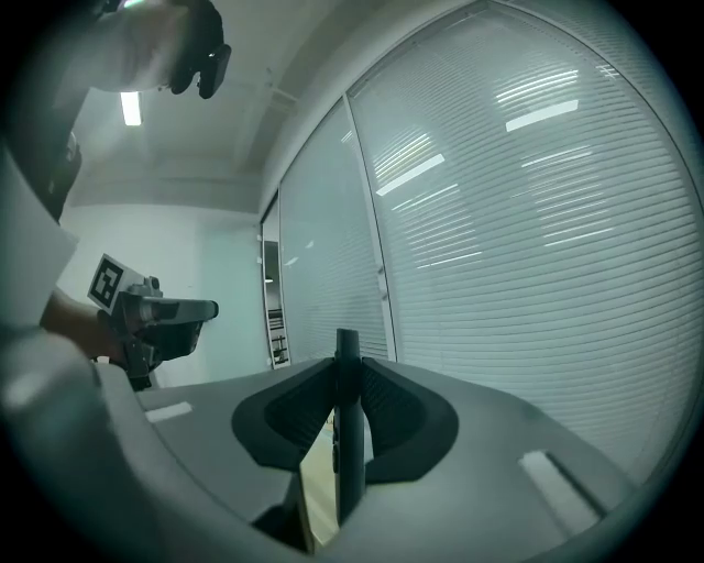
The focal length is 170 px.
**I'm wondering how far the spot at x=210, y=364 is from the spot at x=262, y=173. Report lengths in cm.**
roughly 282.0 centimetres

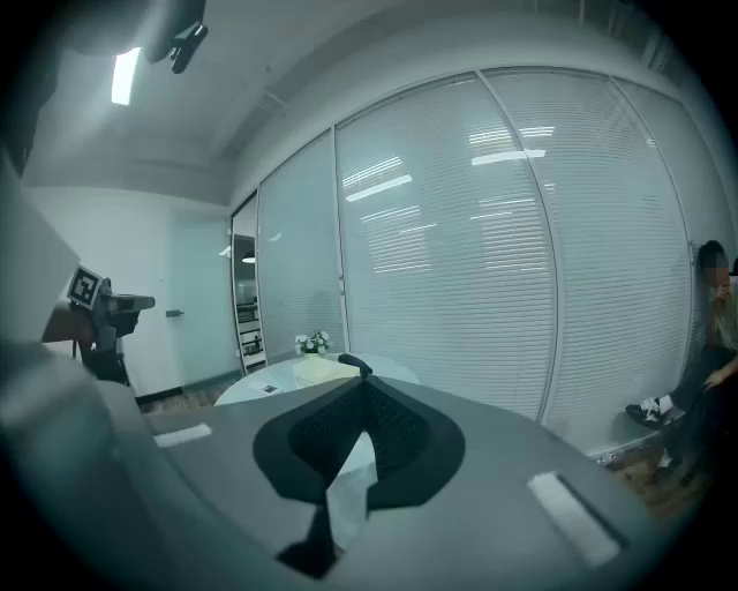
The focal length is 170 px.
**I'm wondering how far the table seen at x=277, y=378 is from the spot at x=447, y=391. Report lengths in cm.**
roughly 84.0 centimetres

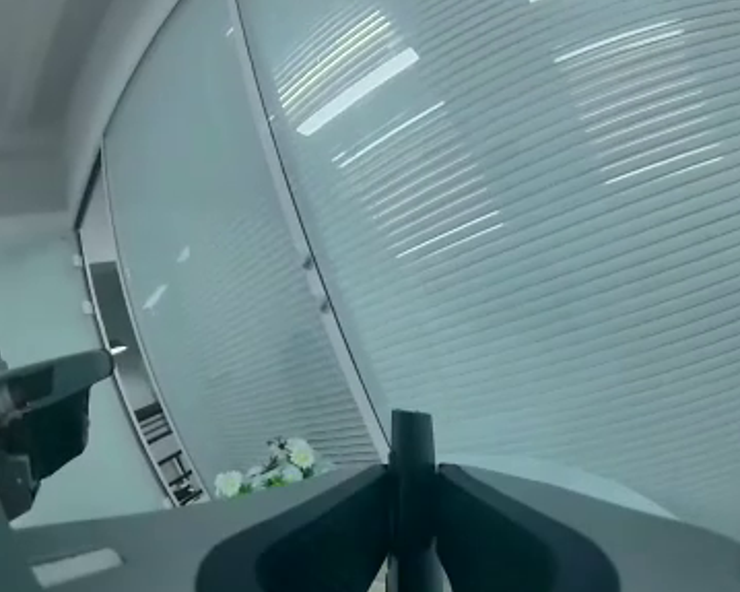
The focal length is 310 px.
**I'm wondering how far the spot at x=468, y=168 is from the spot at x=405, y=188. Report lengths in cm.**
roughly 12.0 centimetres

